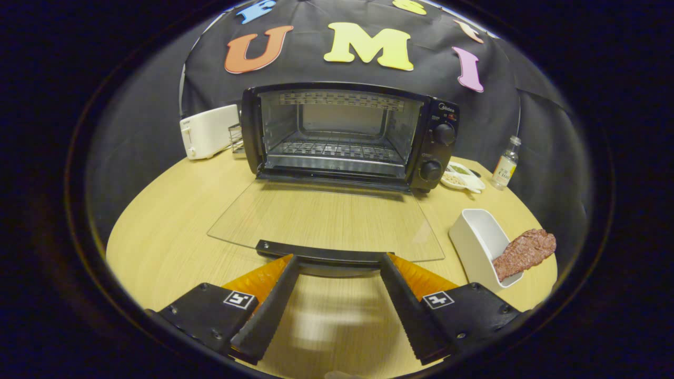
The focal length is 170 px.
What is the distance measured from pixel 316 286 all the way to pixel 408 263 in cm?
9.1

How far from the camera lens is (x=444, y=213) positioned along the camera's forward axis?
261mm

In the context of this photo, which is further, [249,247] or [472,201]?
[472,201]

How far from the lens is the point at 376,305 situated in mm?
122

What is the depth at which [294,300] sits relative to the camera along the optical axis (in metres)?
0.121

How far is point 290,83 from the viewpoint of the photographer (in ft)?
0.612

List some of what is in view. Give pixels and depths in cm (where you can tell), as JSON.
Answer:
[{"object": "black toaster oven", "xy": [347, 134], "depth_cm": 44.1}, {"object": "small glass bottle", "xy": [505, 163]}, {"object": "white rectangular dish", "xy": [476, 236], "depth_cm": 14.6}, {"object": "white toaster", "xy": [208, 131], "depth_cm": 33.7}]

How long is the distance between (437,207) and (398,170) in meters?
0.109

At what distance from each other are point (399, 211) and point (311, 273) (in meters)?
0.175

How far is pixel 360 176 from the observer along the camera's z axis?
0.935 feet

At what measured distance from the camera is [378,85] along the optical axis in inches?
7.32

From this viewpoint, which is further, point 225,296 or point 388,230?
point 388,230

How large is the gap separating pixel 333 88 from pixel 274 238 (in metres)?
0.240

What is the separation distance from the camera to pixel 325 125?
17.23 inches

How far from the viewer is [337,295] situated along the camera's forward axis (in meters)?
0.132

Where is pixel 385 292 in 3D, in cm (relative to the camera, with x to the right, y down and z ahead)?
(4.4, 11.4, 13.5)

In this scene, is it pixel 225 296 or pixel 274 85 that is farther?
pixel 274 85

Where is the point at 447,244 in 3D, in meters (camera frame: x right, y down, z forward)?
(0.151, 0.085, 0.196)
